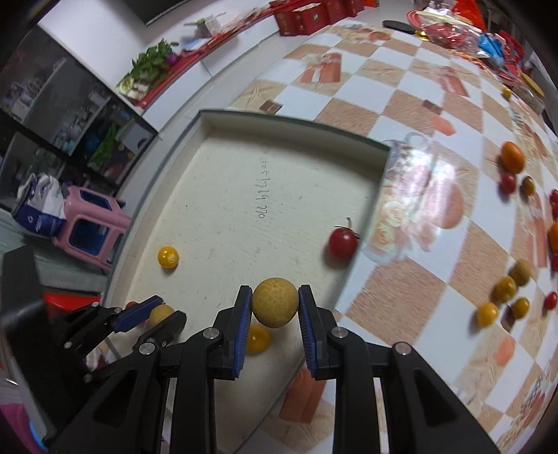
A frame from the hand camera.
The camera is separated from the orange-and-white checked tablecloth @ (400,265) by 147 mm.
The camera is separated from the point at (159,190) by 211 mm.
The camera is separated from the point at (280,314) by 106 mm.
The camera is separated from the point at (391,144) by 175 mm.
The camera is separated from the point at (249,108) by 237 mm.
The camera is separated from the point at (105,290) by 185 mm.
The depth of the point at (304,290) is 110 mm.
